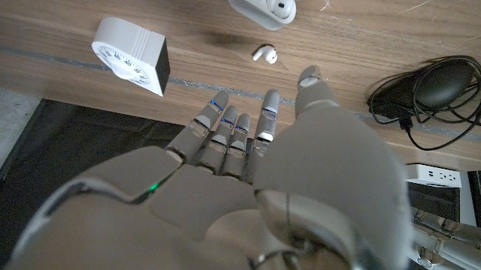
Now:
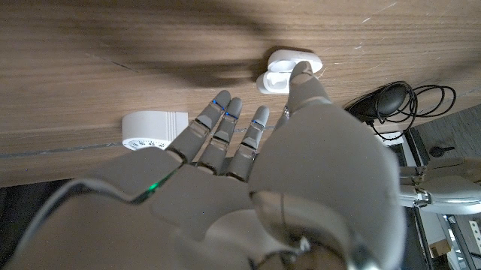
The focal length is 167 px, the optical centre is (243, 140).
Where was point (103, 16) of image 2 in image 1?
out of view
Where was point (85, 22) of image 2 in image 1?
out of view
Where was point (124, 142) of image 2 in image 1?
[94, 48]
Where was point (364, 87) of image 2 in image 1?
[401, 55]
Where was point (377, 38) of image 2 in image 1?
out of view
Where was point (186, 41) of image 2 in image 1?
out of view
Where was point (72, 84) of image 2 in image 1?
out of view
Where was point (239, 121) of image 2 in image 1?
[231, 73]
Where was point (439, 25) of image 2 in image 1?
out of view
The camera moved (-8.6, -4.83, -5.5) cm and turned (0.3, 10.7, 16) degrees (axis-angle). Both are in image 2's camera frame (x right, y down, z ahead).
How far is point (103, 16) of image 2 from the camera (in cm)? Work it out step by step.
In image 1: out of view, so can't triangulate
Depth ≈ 11.0 cm
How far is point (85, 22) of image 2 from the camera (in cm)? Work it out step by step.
In image 1: out of view, so can't triangulate
Depth ≈ 11.1 cm
